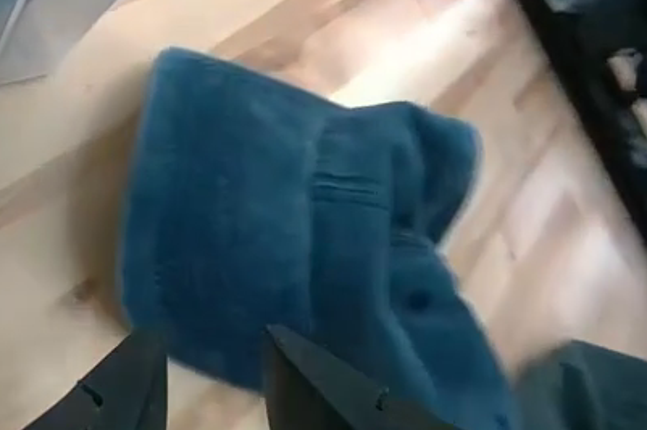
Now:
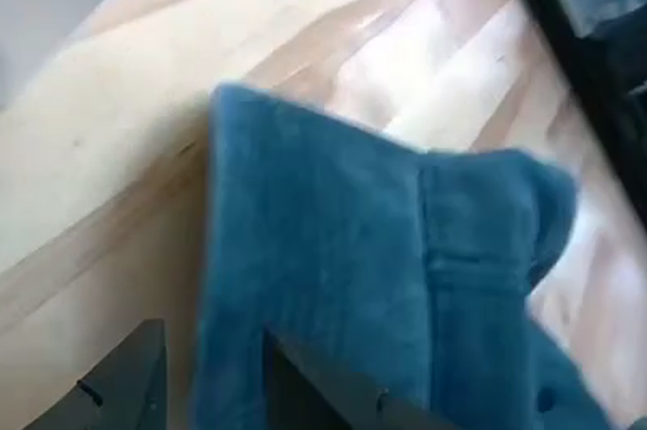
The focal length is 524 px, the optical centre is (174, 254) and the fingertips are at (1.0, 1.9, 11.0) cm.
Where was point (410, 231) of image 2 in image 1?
[303, 156]
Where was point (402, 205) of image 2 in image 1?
[300, 138]
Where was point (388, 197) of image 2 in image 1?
[288, 131]
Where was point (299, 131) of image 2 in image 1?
[222, 81]
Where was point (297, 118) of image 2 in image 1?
[224, 72]
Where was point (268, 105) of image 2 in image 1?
[203, 63]
